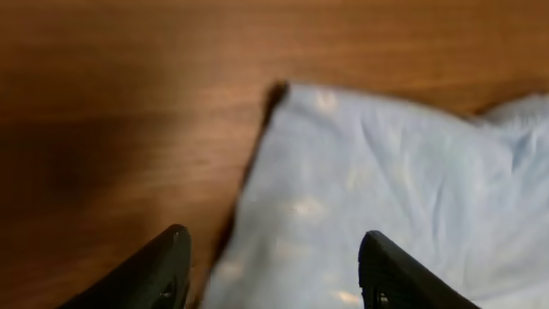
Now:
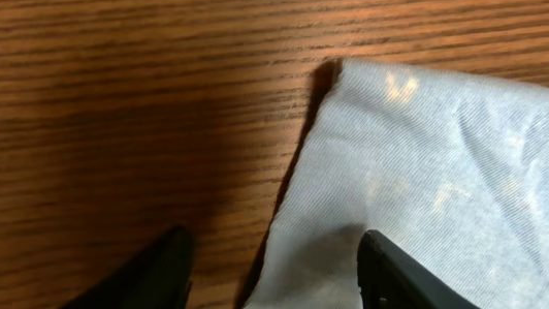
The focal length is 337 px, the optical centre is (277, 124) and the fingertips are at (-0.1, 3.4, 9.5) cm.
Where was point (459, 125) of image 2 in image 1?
[362, 127]
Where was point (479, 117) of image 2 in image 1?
[373, 121]
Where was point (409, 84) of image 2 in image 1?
[331, 100]
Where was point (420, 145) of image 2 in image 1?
[338, 140]
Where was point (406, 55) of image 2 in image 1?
[327, 78]
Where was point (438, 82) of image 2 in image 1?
[348, 98]
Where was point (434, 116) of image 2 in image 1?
[346, 121]
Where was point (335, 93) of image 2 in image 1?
[285, 105]
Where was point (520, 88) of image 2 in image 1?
[396, 103]
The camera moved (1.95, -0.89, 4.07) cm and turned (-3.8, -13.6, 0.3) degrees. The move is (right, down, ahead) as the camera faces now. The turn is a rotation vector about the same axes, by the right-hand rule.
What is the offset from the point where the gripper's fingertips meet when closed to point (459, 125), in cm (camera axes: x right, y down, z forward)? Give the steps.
Match in image 1: (362, 127)
Lens distortion: small
Without the rotation = (362, 127) rotated by (3.8, 13.6, -0.3) degrees = (455, 103)
Parallax in y = 103 - 125 = -22 px
Pixels from centre = 103 - 124 = -21 px
Depth = (focal length * move down - pixels from centre * move ahead) / parallax = (337 * (-0.89) - (-21) * 4.07) / (-22) = (-299.93 - (-85.47)) / (-22) = -214.46 / (-22) = 9.7 cm
Right of the camera = (x - centre x) * depth / focal length = (459 - 277) * 9.7 / 337 = 5.2 cm
Down from the camera = (y - centre y) * depth / focal length = (125 - 124) * 9.7 / 337 = 0.0 cm
From the fingertips = (right, down, depth) - fingertips = (5.2, 0.0, 9.7) - (-0.1, 3.4, 9.5) = (5.3, -3.4, 0.2) cm
Would the fingertips close on that exact spot? no
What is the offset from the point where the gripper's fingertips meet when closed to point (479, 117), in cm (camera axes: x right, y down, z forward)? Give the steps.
Match in image 1: (373, 121)
Lens distortion: small
Without the rotation = (373, 121) rotated by (3.8, 13.6, -0.3) degrees = (468, 96)
Parallax in y = 96 - 117 = -21 px
Pixels from centre = 96 - 124 = -28 px
Depth = (focal length * move down - pixels from centre * move ahead) / parallax = (337 * (-0.89) - (-28) * 4.07) / (-21) = (-299.93 - (-113.96)) / (-21) = -185.97 / (-21) = 8.9 cm
Right of the camera = (x - centre x) * depth / focal length = (479 - 277) * 8.9 / 337 = 5.3 cm
Down from the camera = (y - centre y) * depth / focal length = (117 - 124) * 8.9 / 337 = -0.2 cm
From the fingertips = (right, down, depth) - fingertips = (5.3, -0.2, 8.9) - (-0.1, 3.4, 9.5) = (5.4, -3.6, -0.6) cm
Would the fingertips close on that exact spot? no
